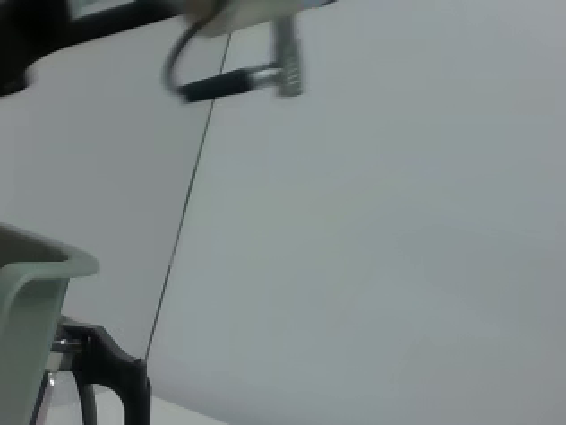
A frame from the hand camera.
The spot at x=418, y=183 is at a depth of 91.6 centimeters.
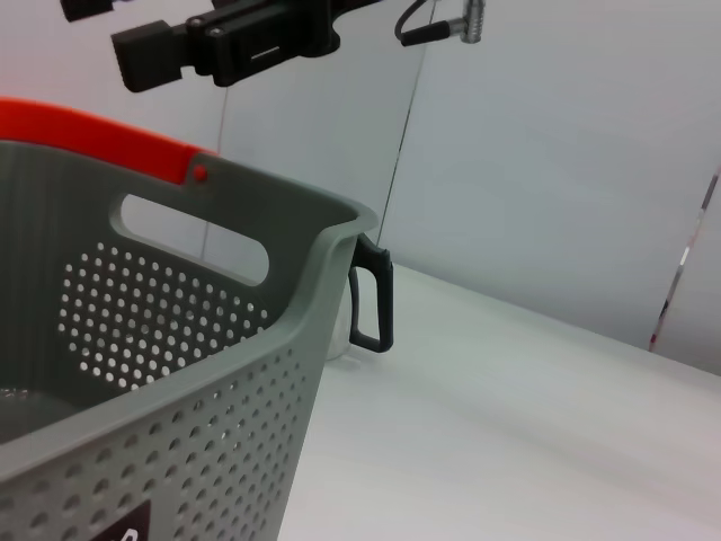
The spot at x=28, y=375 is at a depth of 44.6 centimeters.
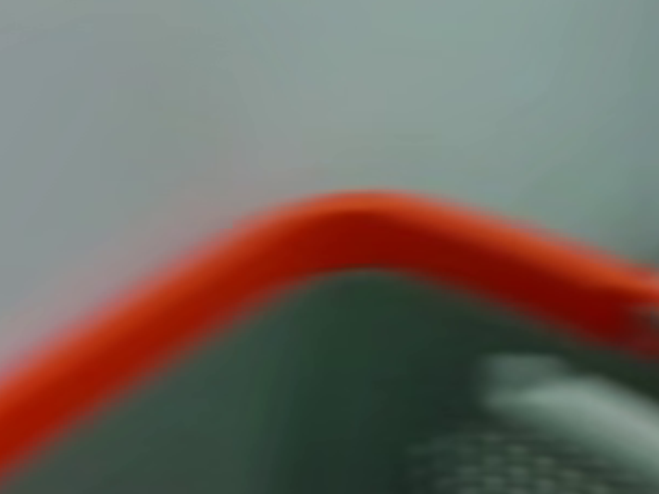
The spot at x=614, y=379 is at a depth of 36.1 centimeters.
